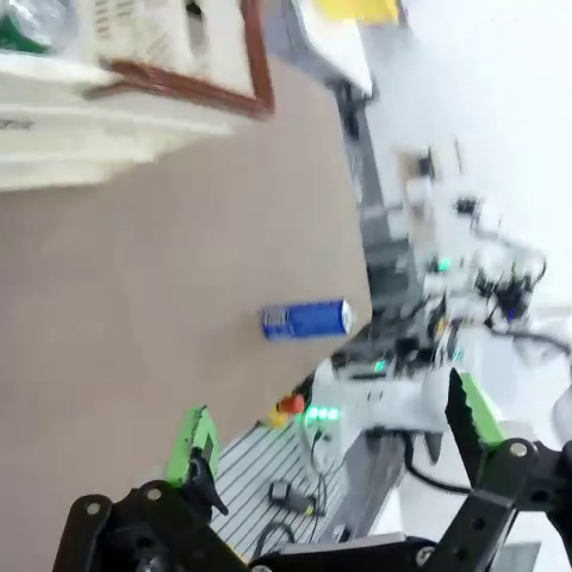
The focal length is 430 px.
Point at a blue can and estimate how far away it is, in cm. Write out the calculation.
Location: (305, 319)
Opposite edges: (261, 325), (352, 316)
Size in pixels = √((352 - 261)² + (325 - 316)²) = 91 px
Real size ≈ 13.5 cm
Depth = focal length × real size / size in pixels = 430 × 13.5 / 91 = 63.8 cm
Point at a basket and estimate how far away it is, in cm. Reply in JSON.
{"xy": [68, 97], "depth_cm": 16.5}
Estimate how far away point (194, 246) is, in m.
0.512
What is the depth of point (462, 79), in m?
3.596
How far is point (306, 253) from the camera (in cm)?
80.4
